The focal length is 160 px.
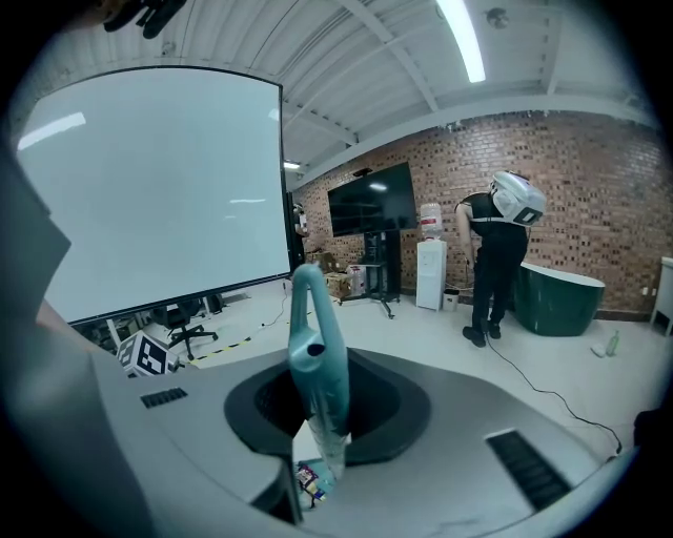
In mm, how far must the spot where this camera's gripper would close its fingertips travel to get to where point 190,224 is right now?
518

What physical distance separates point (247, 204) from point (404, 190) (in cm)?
148.9

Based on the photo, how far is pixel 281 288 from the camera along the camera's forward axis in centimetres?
327.3

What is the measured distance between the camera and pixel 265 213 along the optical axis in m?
0.517

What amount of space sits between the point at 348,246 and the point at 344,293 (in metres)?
0.995

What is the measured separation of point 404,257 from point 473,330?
54.19 inches

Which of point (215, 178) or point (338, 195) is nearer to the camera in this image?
point (215, 178)

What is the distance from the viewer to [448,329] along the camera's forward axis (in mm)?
1288

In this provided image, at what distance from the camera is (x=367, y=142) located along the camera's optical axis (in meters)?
2.198

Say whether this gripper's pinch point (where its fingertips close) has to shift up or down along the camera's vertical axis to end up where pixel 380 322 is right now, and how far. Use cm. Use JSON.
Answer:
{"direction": "down", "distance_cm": 55.0}

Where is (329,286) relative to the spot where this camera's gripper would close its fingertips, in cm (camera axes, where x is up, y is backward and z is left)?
(-26.0, -246.6, 4.7)

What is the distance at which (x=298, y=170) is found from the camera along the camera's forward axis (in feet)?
11.254

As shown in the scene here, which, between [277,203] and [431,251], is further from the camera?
[431,251]

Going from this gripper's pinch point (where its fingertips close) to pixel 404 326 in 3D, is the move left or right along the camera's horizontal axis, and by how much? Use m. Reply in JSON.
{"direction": "right", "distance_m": 0.744}

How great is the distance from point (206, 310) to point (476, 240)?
380.9cm

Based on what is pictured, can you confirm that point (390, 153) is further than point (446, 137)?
Yes

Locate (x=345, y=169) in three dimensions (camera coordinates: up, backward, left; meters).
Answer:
(1.815, -2.648, -0.233)

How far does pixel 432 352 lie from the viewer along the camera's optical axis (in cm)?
104.9

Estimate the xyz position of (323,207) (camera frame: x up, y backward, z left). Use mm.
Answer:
(1288, -3260, 205)

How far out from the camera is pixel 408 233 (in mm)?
2132

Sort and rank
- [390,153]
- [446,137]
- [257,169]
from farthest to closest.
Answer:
1. [390,153]
2. [446,137]
3. [257,169]

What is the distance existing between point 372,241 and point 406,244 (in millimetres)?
553

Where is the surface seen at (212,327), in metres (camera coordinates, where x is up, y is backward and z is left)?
(-0.782, -1.689, 1.559)

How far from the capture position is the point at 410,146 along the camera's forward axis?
1.767 meters

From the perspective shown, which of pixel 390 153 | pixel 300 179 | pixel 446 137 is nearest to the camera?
pixel 446 137

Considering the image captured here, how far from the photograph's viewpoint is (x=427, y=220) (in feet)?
5.319

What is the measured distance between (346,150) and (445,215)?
2076 mm
